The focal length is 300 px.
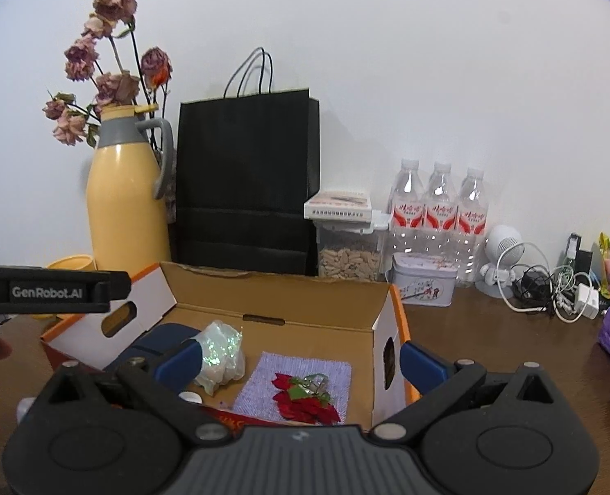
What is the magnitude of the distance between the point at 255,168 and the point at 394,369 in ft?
1.233

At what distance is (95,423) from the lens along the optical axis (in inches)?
1.81

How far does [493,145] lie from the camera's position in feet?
1.590

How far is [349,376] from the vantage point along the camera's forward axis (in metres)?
0.285

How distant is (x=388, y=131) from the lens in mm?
526

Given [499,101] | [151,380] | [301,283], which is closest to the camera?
[151,380]

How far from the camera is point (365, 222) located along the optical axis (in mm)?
433

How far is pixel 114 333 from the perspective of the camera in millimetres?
295

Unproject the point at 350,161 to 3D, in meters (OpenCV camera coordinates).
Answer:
(0.086, -0.163, 0.558)

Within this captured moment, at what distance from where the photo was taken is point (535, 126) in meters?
0.448

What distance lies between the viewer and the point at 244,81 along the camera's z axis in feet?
1.798

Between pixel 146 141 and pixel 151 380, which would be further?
pixel 146 141

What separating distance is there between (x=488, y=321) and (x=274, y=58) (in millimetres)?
614

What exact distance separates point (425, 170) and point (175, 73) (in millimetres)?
576

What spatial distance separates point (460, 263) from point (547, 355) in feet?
0.820

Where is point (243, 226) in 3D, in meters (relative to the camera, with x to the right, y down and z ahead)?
(-0.105, -0.036, 0.514)

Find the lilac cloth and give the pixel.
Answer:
(298, 374)

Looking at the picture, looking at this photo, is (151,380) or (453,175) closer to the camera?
(151,380)
